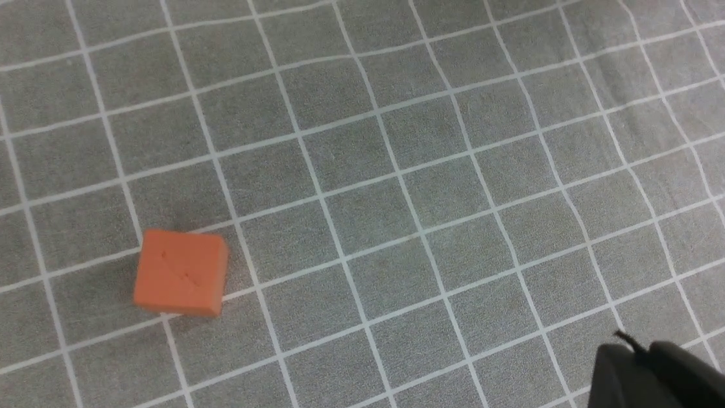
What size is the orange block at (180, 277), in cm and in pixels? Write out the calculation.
Physical size ≈ 3.8 cm
Endpoints: (177, 313), (184, 232)
Apparent size = sqrt((184 - 177)^2 + (313 - 232)^2) = 81 px
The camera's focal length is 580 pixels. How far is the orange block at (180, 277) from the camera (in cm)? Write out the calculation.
Distance = focal length * physical size / apparent size = 580 * 3.8 / 81 = 27.2 cm
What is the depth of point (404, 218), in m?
0.339
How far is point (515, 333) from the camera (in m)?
0.337
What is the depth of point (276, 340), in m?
0.309
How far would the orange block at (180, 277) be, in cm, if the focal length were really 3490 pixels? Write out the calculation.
Distance = focal length * physical size / apparent size = 3490 * 3.8 / 81 = 163.7 cm
